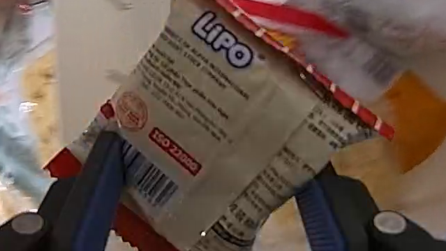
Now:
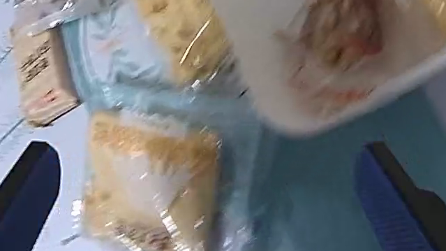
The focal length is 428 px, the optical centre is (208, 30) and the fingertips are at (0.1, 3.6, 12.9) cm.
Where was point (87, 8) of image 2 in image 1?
out of view
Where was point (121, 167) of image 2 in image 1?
out of view
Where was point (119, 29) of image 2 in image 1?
[9, 85]
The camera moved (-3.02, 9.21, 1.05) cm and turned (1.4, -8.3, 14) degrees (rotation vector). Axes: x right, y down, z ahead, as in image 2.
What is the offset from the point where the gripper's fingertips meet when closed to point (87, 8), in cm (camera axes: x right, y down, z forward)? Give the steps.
Same point in image 1: out of view, so can't triangulate
Estimated depth ~ 33.4 cm
Right of the camera ~ -9.7 cm
Down from the camera ~ -1.8 cm
Offset = (right, down, depth) - fingertips = (-9.7, -1.8, 33.4) - (0.1, 3.6, 12.9) = (-9.8, -5.4, 20.5) cm
Between the fingers? no
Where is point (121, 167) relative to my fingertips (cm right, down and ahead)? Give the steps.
Same point in image 1: out of view, so can't triangulate
Estimated depth ~ 27.6 cm
Right of the camera ~ -5.9 cm
Down from the camera ~ 9.3 cm
Offset = (right, down, depth) - fingertips = (-5.9, 9.3, 27.6) - (0.1, 3.6, 12.9) = (-6.0, 5.7, 14.7) cm
Between the fingers? no
